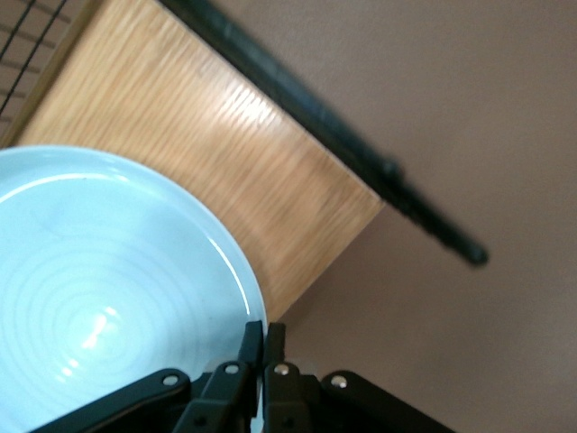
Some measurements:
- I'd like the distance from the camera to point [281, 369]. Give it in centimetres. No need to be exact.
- Depth: 12 centimetres.
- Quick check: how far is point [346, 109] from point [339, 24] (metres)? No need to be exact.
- Around 0.07 metres, point to point.
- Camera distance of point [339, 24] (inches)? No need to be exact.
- Estimated at 11 inches.
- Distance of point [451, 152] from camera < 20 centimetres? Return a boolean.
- False
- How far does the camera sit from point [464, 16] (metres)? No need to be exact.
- About 0.28 metres.
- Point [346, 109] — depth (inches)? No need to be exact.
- 12 inches.
